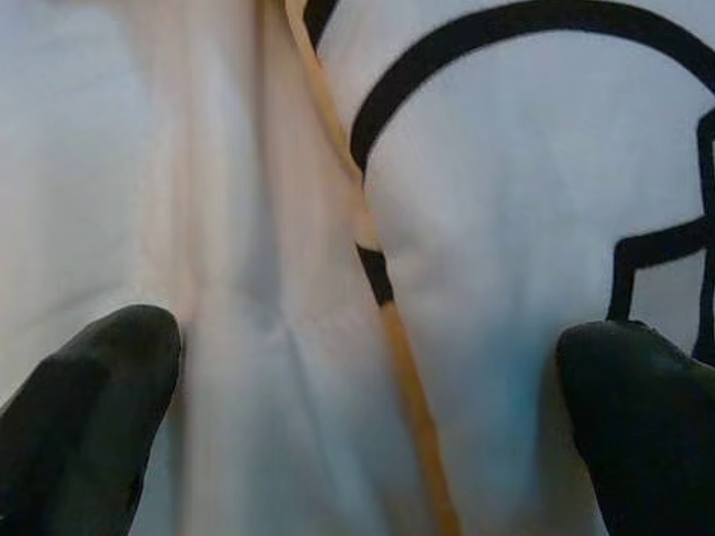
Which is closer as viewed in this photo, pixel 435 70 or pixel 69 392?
pixel 69 392

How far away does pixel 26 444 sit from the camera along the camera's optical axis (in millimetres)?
61

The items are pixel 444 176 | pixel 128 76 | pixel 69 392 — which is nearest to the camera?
pixel 69 392

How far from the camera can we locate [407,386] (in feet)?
0.363

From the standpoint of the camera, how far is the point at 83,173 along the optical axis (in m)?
0.116

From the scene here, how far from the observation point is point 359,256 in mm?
115

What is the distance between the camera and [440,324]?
99mm

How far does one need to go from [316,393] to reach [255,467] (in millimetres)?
17

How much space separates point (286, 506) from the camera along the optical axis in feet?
0.337

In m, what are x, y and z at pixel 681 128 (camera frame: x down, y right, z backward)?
(-0.024, 0.057, -0.111)

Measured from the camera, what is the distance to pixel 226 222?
0.111m

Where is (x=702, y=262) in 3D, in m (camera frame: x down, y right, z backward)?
(-0.001, 0.062, -0.115)

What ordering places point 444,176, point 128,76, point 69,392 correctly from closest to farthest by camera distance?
point 69,392 → point 444,176 → point 128,76

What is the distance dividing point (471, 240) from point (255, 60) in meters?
0.055

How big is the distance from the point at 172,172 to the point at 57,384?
0.057 meters

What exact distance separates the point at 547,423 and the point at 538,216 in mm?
34

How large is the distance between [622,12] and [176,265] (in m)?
0.090

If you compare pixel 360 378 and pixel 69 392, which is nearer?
pixel 69 392

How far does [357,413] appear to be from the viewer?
110mm

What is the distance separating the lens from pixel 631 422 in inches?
3.18

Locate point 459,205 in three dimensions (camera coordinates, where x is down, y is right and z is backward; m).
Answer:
(-0.010, 0.016, -0.098)

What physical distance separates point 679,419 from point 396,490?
0.052 meters

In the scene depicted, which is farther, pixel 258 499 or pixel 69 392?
pixel 258 499
